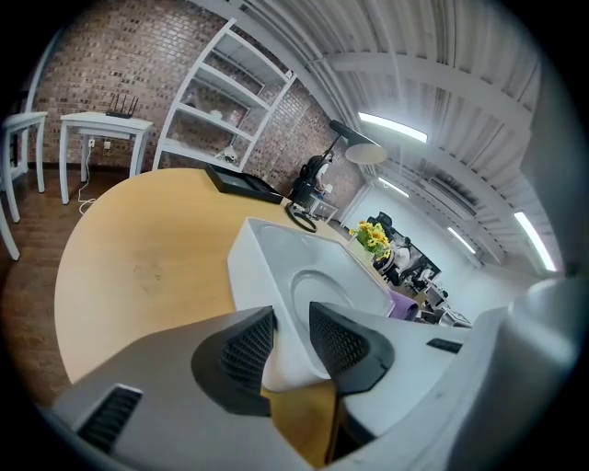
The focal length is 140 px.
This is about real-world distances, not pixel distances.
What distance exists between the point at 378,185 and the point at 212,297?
20.156 ft

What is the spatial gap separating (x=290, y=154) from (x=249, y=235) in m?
2.915

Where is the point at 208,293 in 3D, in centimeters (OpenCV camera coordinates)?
(-10.8, 7.7, 15.1)

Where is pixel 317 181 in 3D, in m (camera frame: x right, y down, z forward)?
(0.486, -1.065, 2.760)

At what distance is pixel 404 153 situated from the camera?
8.647ft

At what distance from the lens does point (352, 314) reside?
3.25 inches

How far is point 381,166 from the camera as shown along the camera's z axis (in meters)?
4.120

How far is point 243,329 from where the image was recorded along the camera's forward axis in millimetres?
67

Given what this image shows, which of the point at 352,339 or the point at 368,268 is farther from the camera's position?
the point at 368,268

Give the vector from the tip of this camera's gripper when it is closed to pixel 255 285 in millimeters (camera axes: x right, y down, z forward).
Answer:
(-49, 2, 28)

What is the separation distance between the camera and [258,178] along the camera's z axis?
703mm

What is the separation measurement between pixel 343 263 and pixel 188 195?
395 mm

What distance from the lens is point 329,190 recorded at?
3.352 meters

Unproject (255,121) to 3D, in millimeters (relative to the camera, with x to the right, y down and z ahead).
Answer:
(-596, -1705, 1757)

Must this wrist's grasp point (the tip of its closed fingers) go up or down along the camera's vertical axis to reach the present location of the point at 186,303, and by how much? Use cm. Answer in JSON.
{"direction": "down", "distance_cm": 2.7}

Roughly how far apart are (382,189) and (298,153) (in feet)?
13.228

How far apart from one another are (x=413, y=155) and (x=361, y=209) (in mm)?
2957

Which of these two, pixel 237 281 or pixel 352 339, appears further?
pixel 237 281

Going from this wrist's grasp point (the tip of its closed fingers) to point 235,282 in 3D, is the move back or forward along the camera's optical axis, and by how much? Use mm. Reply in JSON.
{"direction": "forward", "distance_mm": 59}

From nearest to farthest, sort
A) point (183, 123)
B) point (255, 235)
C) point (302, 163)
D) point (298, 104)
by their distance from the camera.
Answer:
point (255, 235), point (183, 123), point (298, 104), point (302, 163)

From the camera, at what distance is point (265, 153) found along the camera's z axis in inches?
89.79

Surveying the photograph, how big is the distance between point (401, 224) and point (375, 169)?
219.3cm

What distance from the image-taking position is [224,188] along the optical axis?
0.412 meters

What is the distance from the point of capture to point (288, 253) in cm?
16.8

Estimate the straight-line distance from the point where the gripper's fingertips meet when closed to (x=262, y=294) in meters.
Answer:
0.045

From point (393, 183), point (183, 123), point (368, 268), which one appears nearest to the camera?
point (368, 268)

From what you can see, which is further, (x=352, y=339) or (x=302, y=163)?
(x=302, y=163)
